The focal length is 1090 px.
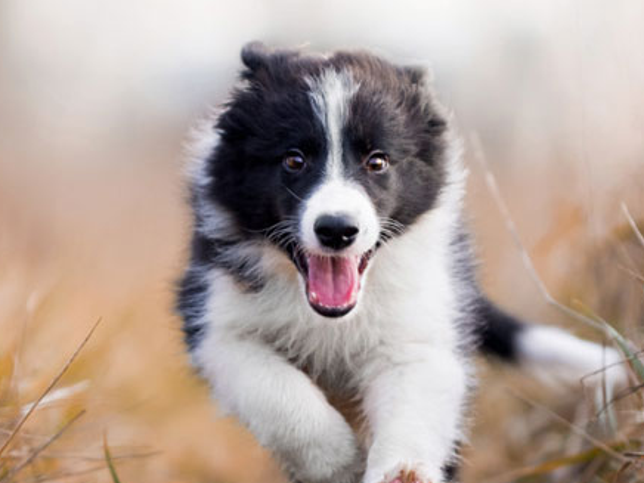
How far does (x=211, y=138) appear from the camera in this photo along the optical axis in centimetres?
353

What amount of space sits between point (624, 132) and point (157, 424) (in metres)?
2.71

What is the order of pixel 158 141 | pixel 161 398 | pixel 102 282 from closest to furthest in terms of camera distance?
pixel 161 398
pixel 102 282
pixel 158 141

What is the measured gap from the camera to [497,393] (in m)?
4.88

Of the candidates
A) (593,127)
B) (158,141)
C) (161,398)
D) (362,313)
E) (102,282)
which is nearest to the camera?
(362,313)

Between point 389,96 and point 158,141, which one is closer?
point 389,96

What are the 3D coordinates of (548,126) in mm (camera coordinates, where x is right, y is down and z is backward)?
(1147, -581, -5581)

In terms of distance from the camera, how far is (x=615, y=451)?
10.3 ft

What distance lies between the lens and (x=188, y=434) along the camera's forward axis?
5.56m

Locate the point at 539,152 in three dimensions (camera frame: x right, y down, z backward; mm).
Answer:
(1159, -469, -5863)

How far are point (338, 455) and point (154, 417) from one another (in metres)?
2.98

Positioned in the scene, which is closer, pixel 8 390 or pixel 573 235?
pixel 8 390

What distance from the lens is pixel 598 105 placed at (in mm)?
4694

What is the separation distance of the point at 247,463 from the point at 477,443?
46.9 inches

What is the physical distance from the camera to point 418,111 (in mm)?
3462

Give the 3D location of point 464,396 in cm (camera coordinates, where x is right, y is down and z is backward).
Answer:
(41, 45, -313)

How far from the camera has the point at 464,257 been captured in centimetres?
356

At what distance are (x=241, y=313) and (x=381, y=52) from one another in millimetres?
1099

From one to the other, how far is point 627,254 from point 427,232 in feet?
3.96

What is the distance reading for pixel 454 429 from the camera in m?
3.03

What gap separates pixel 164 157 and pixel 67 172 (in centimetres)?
281

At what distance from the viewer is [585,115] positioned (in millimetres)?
4477

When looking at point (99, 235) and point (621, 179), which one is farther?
point (99, 235)
